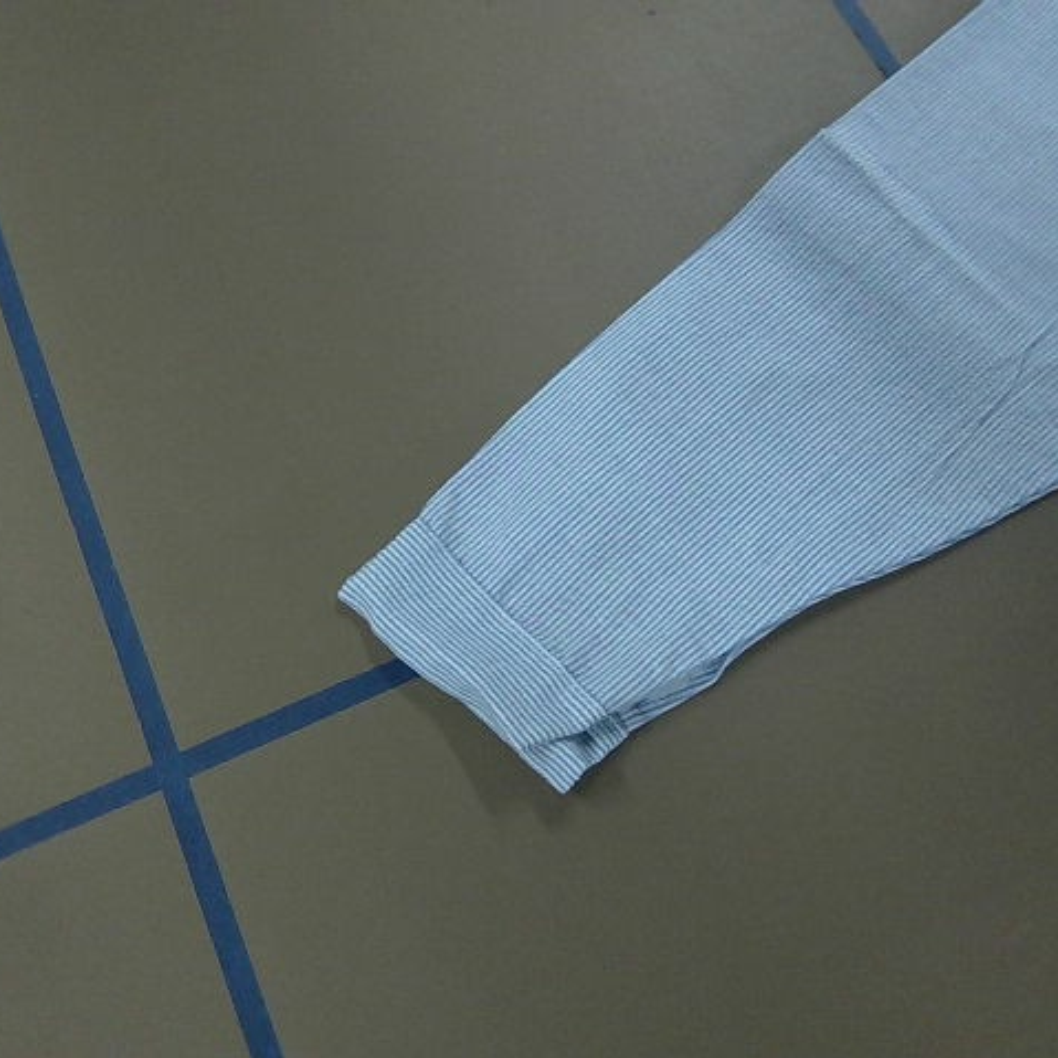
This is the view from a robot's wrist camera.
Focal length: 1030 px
- Report the longest visible dimension of the cuff located at [416, 595].
[A] 3 in
[B] 7 in
[C] 4 in
[D] 2 in
- [C] 4 in
- Does the cuff located at [416, 595] measure less than 3 in from side to side?
[A] No
[B] Yes
- [B] Yes
